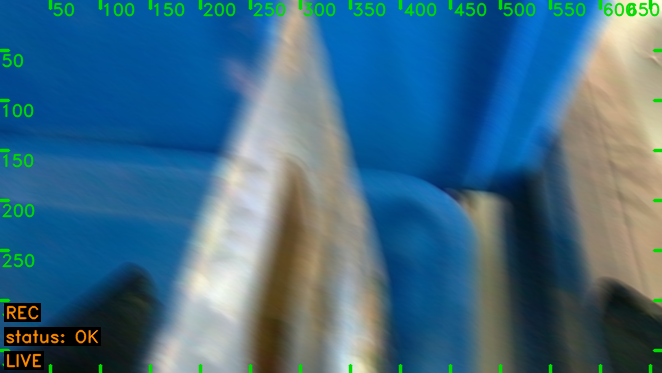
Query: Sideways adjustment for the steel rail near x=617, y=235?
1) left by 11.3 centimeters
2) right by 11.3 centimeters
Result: 2) right by 11.3 centimeters
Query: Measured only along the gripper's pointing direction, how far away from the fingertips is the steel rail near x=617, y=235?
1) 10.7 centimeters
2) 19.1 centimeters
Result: 1) 10.7 centimeters
